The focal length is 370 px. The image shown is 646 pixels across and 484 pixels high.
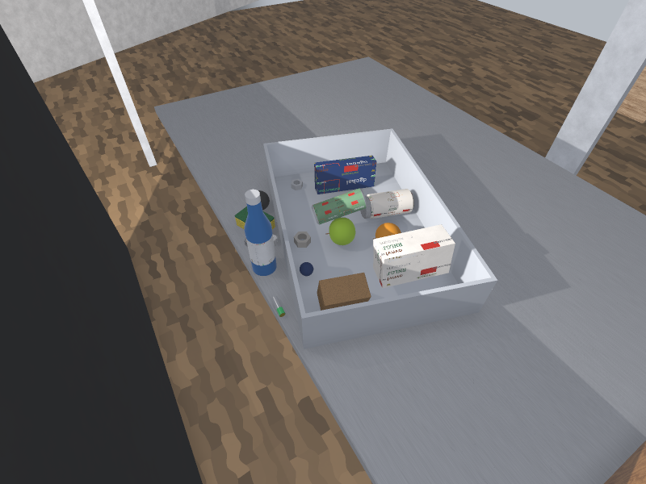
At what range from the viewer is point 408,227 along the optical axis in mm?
1004

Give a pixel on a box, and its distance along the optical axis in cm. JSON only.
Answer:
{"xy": [345, 174], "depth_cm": 106.6}

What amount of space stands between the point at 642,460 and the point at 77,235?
1.23 meters

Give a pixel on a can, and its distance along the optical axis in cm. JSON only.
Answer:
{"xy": [339, 206], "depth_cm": 90.1}

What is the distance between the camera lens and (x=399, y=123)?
138.9cm

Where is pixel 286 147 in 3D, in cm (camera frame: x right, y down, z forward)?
(-10.9, -28.1, 108.5)

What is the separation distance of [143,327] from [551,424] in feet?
4.05

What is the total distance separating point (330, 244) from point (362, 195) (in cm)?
15.5

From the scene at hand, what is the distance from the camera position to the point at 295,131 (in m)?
1.35

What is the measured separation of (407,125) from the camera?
138.2 cm

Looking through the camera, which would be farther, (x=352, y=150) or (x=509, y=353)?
(x=352, y=150)

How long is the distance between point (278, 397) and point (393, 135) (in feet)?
3.29

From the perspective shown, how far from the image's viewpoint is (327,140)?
3.612ft

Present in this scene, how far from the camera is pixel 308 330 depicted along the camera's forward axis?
0.71 metres

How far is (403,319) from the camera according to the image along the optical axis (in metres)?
0.76

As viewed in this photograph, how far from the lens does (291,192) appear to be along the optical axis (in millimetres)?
1101

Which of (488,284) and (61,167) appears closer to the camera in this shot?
(488,284)

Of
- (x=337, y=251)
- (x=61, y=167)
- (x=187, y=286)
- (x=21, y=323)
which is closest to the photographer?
(x=21, y=323)

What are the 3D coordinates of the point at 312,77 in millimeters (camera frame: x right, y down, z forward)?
(-46, -752, 1669)
